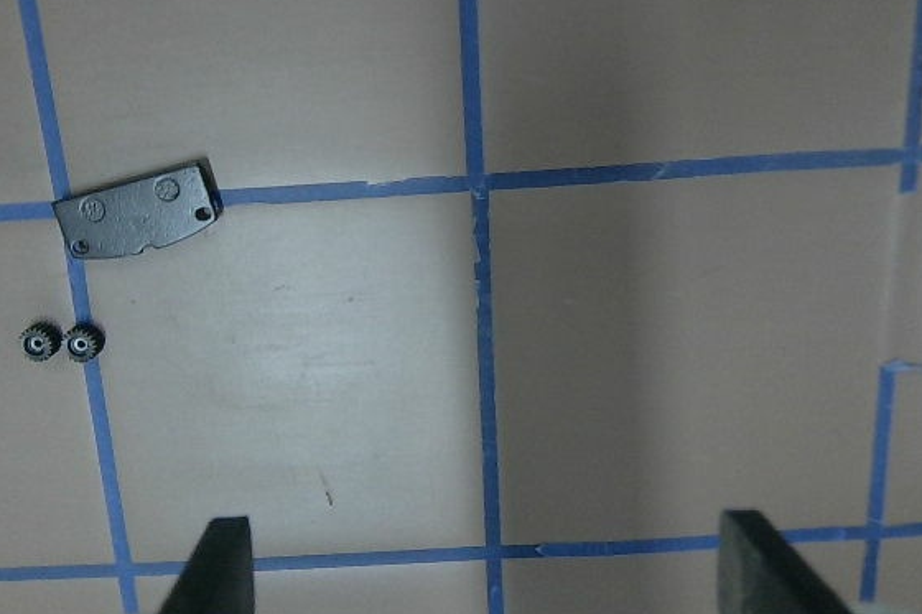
How far is the gear located at (41,341) in front of your fingers, counting only the direction they point? Roughly is fine. Use a full sentence.
The forward offset of the gear located at (41,341) from the gripper's fingertips along the tool axis is 0.29 metres.
Side offset from my fingertips to the gear located at (41,341)? Roughly is fine. Use a full sentence.
The lateral shift required before the jaws line up with the gear located at (41,341) is 0.24 metres to the left.
